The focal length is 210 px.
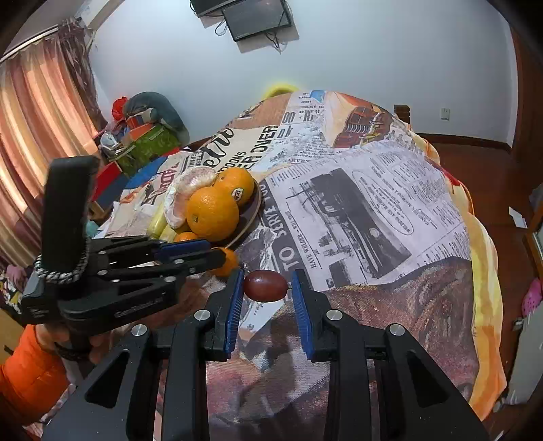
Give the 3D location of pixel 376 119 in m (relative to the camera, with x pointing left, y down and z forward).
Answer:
(-0.280, -0.266, 0.428)

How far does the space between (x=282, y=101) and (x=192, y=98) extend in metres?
1.216

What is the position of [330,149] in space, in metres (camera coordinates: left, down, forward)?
(-0.118, -0.138, 0.355)

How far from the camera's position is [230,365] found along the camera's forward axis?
0.463 feet

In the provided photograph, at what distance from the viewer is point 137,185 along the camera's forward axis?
94.2 cm

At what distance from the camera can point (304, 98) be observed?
1.849ft

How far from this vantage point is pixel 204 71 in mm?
1212

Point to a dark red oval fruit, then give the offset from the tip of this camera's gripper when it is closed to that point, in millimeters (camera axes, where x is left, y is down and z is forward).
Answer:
[265, 286], offset (1, -1, -10)

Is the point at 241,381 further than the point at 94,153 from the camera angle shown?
No

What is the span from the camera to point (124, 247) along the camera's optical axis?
160 millimetres

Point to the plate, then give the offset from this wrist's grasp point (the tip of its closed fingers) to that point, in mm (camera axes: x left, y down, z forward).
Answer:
[256, 207], offset (12, -60, 137)

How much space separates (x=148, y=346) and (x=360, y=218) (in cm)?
23.5

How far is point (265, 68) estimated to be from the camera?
1.143 metres

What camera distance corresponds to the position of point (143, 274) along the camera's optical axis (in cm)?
12.3

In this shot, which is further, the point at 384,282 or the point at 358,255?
the point at 358,255

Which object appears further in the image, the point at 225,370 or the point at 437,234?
the point at 437,234

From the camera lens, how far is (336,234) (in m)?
0.213

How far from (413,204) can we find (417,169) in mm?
82

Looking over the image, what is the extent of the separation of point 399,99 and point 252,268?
5.123ft
